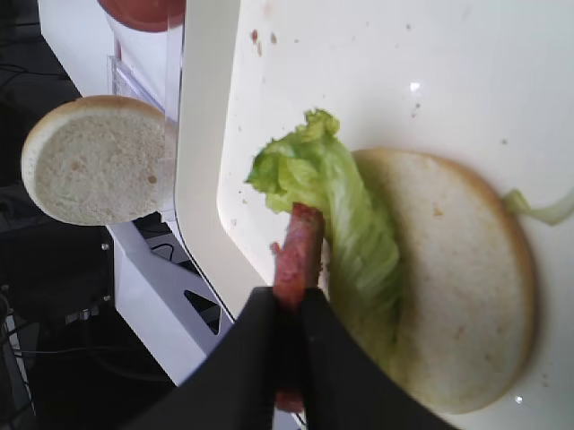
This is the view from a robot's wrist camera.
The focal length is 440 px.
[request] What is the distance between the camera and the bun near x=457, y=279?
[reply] 0.125 m.
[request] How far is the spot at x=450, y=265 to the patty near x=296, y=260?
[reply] 0.047 m.
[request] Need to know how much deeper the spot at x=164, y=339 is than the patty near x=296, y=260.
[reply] 0.348 m.
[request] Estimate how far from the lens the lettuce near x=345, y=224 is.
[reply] 0.126 m.
